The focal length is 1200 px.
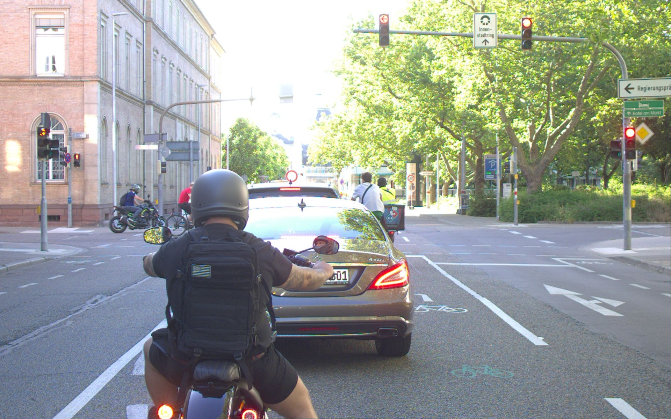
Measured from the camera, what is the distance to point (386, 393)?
29.3 feet

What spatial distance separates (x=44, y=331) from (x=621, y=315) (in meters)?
7.00

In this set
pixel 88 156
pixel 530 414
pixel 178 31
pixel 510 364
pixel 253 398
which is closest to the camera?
pixel 253 398

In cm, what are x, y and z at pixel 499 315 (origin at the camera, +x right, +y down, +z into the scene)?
(202, 134, 1455)

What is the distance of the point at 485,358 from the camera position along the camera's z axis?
10.9m

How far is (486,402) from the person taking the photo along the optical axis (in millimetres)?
8646

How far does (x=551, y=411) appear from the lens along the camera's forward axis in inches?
332

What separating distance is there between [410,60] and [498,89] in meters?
18.7

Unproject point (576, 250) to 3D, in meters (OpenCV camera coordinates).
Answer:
(6.28, 1.16, 30.92)

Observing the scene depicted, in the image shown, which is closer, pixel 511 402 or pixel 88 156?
pixel 511 402

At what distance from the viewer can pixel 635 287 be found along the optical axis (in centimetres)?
1943

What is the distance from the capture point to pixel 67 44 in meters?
48.6

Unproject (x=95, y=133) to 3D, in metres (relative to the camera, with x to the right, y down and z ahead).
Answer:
(-9.53, -2.87, 48.08)

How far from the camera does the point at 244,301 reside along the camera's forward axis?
16.1ft

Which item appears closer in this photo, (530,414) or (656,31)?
(530,414)

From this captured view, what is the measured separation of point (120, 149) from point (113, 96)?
2713mm

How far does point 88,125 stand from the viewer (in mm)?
48379

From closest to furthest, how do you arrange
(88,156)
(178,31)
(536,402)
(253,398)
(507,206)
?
(253,398)
(536,402)
(88,156)
(507,206)
(178,31)

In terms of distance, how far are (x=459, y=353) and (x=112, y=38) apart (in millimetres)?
41693

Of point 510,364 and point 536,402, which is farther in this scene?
point 510,364

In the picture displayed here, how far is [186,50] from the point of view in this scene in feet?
233

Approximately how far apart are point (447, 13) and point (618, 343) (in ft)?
137

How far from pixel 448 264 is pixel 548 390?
15.5 m
